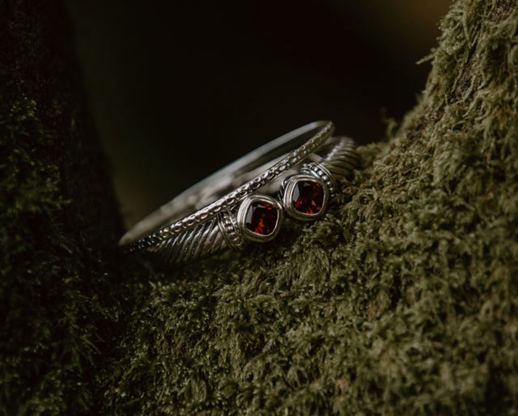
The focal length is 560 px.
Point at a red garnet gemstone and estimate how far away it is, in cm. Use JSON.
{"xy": [308, 197], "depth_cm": 13.8}
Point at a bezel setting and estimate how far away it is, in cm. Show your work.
Position in the image: (289, 197)
Endpoints: (289, 177), (316, 218)
Apparent size = √((316 − 289)² + (218 − 177)²) = 49 px
Real size ≈ 1.2 cm
Distance = focal length × real size ÷ apparent size = 560 × 1.2 ÷ 49 = 13.7 cm
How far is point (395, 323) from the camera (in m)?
0.115
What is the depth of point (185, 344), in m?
0.131
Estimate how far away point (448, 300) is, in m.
0.111
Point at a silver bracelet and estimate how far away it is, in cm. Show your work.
Position in the image: (249, 196)
Endpoints: (129, 252), (353, 146)
Apparent size = √((353 − 129)² + (252 − 146)²) = 248 px
Real size ≈ 6.5 cm
Distance = focal length × real size ÷ apparent size = 560 × 6.5 ÷ 248 = 14.7 cm
